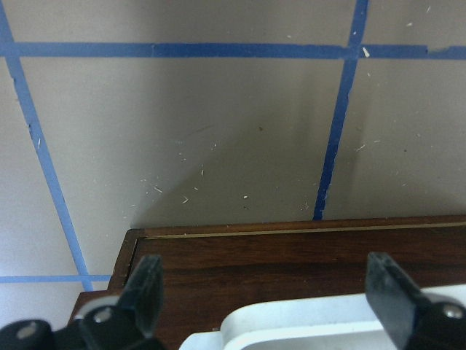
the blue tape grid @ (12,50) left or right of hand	left
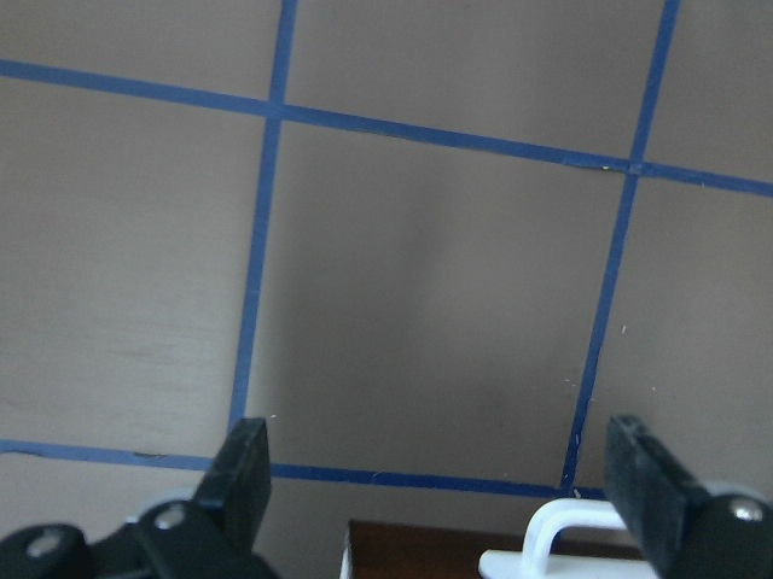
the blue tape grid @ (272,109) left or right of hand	left
